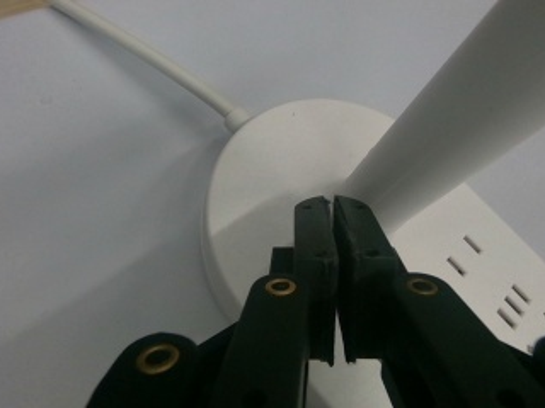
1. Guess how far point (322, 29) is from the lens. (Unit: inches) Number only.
8.1
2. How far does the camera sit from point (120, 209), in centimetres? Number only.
13.6
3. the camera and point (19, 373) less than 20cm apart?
yes
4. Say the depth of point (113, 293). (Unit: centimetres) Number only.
12.4
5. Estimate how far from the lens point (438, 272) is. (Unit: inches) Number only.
4.7
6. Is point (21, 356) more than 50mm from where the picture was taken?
yes
